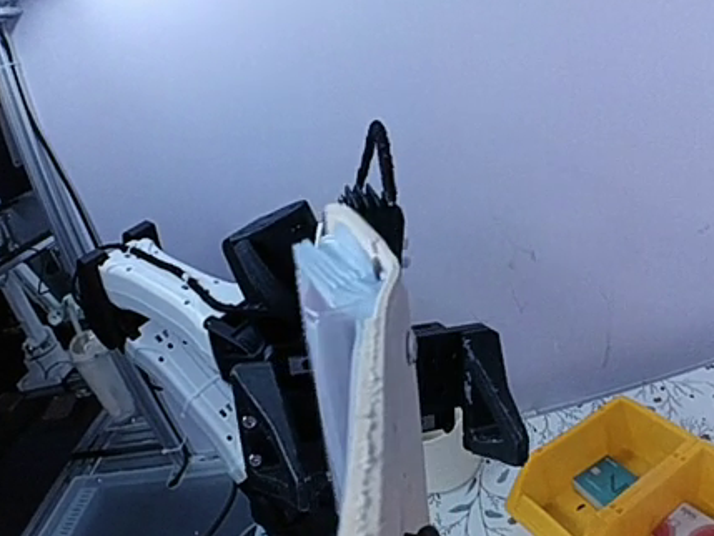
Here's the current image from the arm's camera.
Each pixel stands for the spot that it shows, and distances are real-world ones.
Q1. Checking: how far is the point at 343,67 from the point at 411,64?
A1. 79 millimetres.

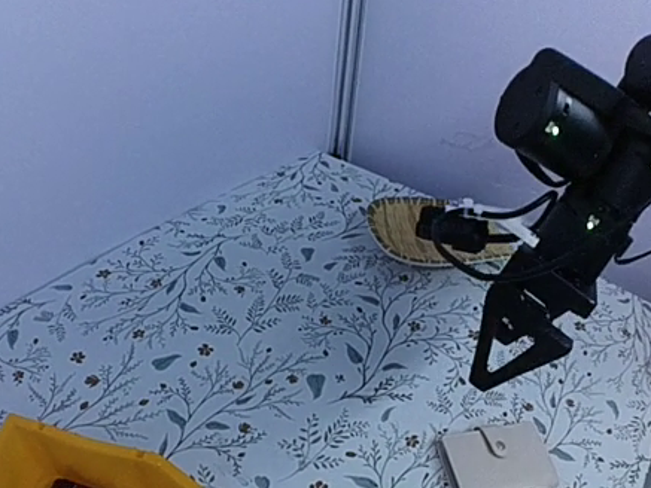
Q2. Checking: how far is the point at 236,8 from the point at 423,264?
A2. 434 millimetres.

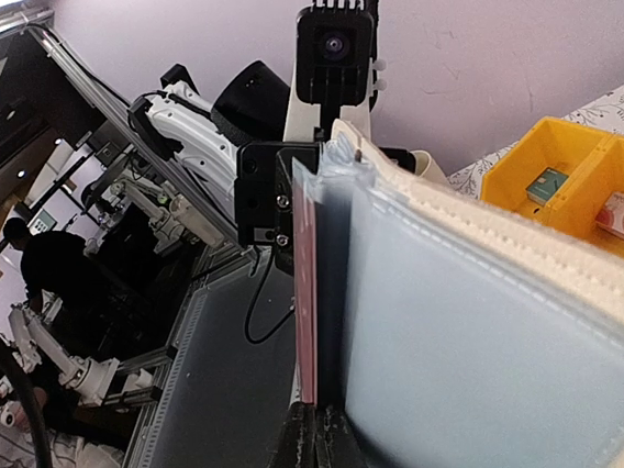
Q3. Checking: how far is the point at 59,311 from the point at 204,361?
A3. 2623 millimetres.

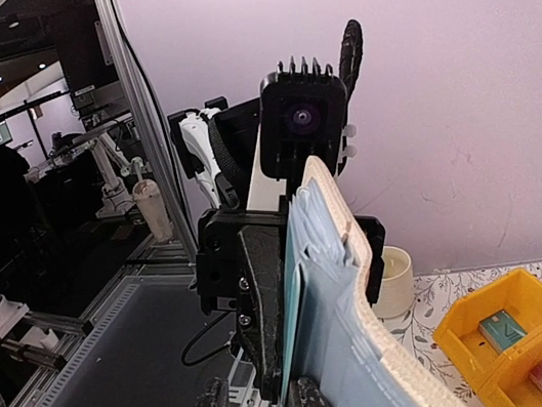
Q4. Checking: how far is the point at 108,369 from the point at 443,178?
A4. 725 millimetres.

